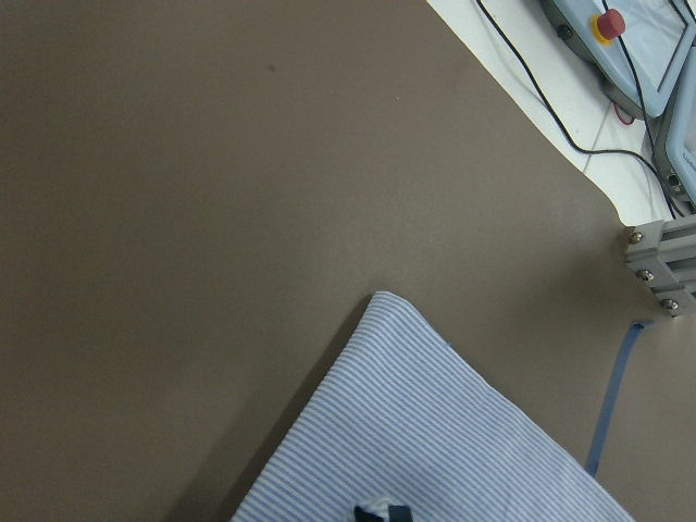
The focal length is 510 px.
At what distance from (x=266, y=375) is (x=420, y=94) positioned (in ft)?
0.581

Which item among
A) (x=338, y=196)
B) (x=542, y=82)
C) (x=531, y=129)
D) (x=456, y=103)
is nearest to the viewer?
(x=338, y=196)

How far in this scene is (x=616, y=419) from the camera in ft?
1.038

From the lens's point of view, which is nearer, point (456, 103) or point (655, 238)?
point (456, 103)

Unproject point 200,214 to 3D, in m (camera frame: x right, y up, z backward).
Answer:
(-0.060, 0.020, -0.206)

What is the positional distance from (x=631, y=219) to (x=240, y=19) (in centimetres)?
49.4

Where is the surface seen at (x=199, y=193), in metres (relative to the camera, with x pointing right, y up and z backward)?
(-0.061, 0.029, -0.208)

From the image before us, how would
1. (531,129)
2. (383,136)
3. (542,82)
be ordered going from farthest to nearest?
(542,82) > (531,129) > (383,136)

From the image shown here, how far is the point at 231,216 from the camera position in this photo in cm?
21.3

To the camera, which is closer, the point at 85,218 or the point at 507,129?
the point at 85,218

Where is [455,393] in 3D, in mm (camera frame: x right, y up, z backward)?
(53, -65, -254)

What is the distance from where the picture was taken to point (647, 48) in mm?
600

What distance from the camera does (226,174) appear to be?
215mm

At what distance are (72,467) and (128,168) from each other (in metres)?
0.108

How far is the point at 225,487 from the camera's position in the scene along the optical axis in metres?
0.190

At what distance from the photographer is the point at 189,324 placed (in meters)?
0.195

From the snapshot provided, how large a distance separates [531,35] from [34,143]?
50.4 cm

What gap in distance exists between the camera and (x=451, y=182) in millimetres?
283

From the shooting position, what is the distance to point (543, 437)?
0.913 ft

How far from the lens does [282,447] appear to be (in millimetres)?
202

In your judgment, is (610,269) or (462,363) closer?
(462,363)

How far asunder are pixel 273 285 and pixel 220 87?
9.0cm

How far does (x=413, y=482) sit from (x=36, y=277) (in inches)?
6.92
